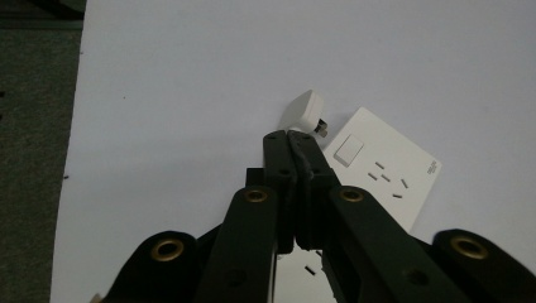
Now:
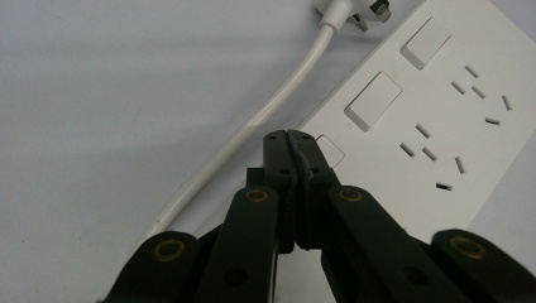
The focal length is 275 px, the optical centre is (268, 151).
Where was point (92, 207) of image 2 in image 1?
hidden
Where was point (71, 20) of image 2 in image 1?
[125, 150]
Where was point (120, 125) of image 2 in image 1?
[156, 216]
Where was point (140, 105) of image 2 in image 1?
[169, 201]
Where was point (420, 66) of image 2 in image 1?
[346, 165]
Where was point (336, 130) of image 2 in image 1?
hidden
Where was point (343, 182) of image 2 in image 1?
hidden
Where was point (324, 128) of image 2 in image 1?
hidden
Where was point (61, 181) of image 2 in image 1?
[115, 258]
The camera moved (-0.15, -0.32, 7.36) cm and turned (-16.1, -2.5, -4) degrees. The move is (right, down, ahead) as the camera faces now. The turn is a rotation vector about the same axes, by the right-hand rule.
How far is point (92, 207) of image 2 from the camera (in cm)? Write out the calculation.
In image 1: hidden, so can't triangulate
Estimated depth ≈ 12.5 cm
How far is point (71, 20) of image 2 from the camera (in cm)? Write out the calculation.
In image 1: (125, 150)
Lens distortion: small
Without the rotation = (125, 150) rotated by (16.1, 2.5, 4) degrees = (137, 61)
Shift in x = 137 - 71 = 66 px
Pixels from centre = 137 - 268 = -131 px
Depth = (focal length · move right - pixels from centre · move ahead) / shift = (275 · (-0.15) - (-131) · 7.36) / 66 = (-41.25 - (-964.16)) / 66 = 922.91 / 66 = 14.0 cm
